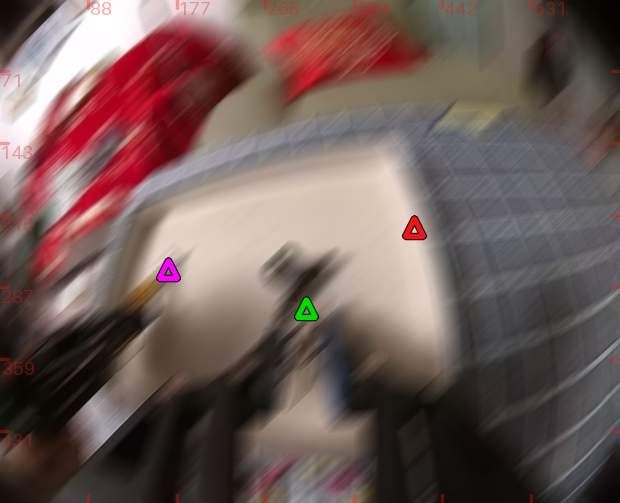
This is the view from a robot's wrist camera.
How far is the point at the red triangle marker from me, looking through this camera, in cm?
The distance from the camera to the point at the red triangle marker is 14.6 cm.
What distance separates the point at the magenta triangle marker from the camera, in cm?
The distance between the lens and the point at the magenta triangle marker is 19.6 cm.
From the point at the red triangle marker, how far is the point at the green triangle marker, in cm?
The direct distance between the point at the red triangle marker and the point at the green triangle marker works out to 9.0 cm.
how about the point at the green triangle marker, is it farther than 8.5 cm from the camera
Yes.
